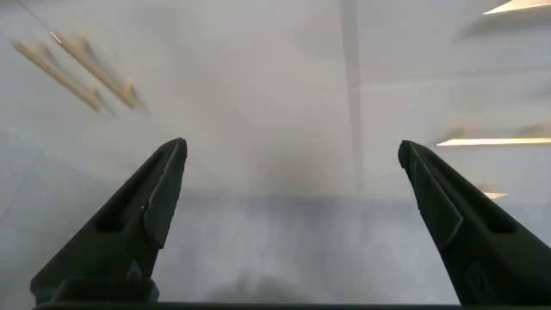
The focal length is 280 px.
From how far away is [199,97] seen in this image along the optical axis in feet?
1.587

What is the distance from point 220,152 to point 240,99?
216 mm

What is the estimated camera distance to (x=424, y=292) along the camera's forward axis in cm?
71.2

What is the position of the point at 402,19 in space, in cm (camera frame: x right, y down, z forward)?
(13.9, -14.6, 30.4)

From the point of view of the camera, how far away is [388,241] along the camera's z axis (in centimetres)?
78.8

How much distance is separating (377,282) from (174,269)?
63.6 centimetres

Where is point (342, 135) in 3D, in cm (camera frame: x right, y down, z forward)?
(12.6, -3.4, 52.1)

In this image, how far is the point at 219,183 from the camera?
32.89 inches

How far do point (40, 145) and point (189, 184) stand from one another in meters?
0.415

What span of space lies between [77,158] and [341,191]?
2.480 ft

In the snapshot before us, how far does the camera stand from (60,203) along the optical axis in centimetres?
83.8

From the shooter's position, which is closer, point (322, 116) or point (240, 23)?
point (240, 23)

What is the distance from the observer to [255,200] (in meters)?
0.965

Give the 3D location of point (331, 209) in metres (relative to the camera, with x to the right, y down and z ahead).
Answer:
(0.176, 0.173, 0.873)

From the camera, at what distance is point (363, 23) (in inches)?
12.43

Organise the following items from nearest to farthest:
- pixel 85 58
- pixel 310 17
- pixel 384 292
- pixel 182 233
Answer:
pixel 310 17, pixel 85 58, pixel 384 292, pixel 182 233

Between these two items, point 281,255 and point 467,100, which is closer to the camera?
point 467,100

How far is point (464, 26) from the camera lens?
0.985 ft

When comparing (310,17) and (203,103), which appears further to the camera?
(203,103)

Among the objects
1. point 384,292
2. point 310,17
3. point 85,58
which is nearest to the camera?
point 310,17

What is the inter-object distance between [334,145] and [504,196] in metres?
0.421

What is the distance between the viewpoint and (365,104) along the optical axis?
0.437 metres

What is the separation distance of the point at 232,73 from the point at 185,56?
69 millimetres
